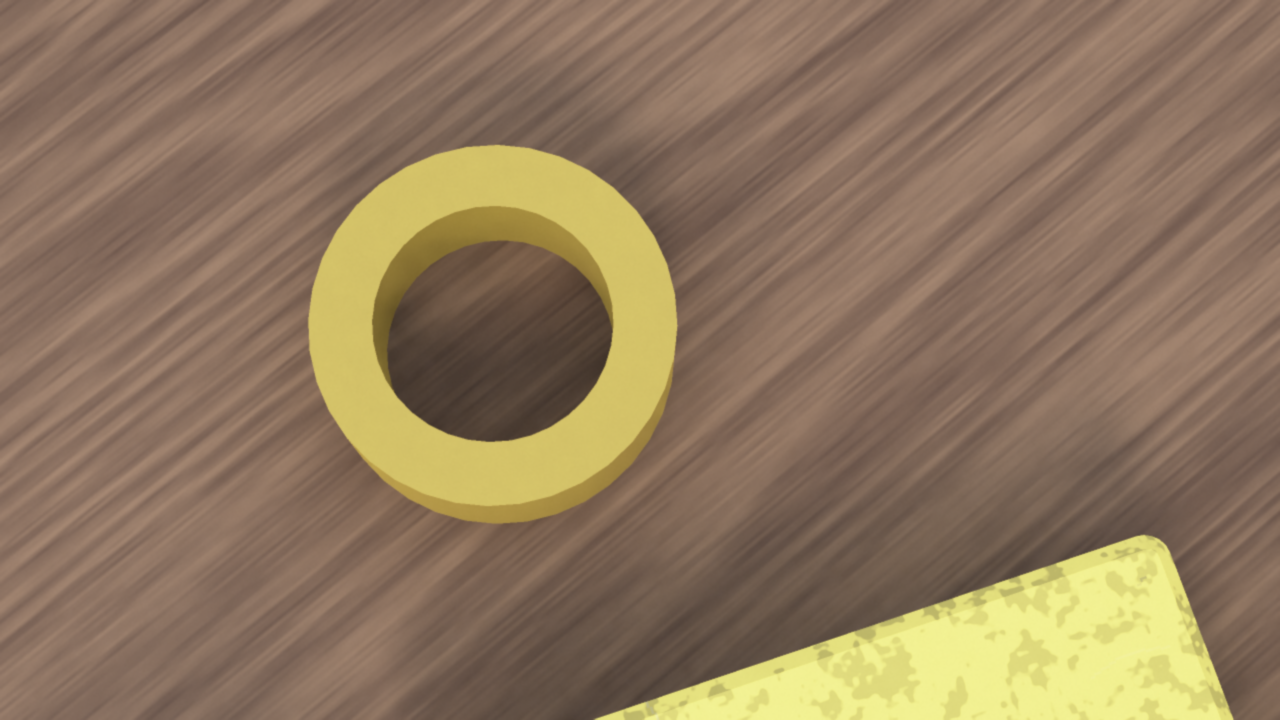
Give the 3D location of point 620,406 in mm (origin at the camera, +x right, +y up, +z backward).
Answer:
(-3, -6, -300)

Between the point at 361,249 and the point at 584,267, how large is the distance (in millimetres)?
32

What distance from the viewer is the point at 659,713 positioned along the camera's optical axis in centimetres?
28.5

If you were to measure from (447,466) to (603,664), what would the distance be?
1.46 inches

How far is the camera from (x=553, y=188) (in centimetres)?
30.6

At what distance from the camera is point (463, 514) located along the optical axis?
0.310 meters

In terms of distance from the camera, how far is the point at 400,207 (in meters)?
0.305

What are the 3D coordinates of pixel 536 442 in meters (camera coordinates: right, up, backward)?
(-0.014, -0.011, -0.299)

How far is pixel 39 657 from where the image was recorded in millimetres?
313

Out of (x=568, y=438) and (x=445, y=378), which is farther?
(x=445, y=378)

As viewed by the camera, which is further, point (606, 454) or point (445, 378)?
point (445, 378)

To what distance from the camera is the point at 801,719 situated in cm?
28.5

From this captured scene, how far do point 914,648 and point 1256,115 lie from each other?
0.324 ft

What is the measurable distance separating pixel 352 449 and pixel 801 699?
0.075 m

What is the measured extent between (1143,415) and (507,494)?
0.298ft

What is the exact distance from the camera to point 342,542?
0.316 meters

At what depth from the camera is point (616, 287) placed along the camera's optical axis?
0.303 m

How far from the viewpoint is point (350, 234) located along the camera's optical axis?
1.000 ft

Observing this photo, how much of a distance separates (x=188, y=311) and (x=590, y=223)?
6.1 cm

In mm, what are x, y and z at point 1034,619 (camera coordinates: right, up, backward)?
(50, -33, -287)
